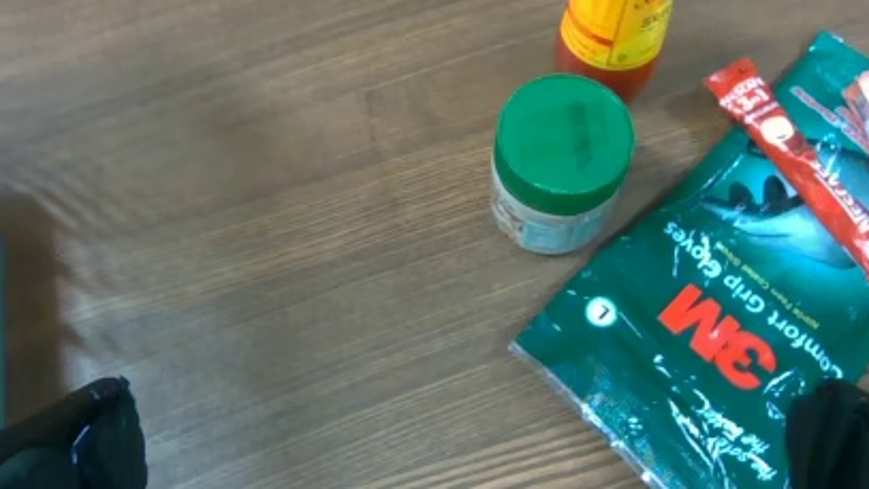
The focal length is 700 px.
If paper is unrolled rightward across the image from beyond both, which of the green lid seen at (566, 135) or the green pouch seen at (718, 310) vanishes under it first? Answer: the green lid
If the green pouch seen at (718, 310) is nudged a bit to the right in the camera view, does the horizontal gap between it and the green lid seen at (566, 135) shrink? Answer: no
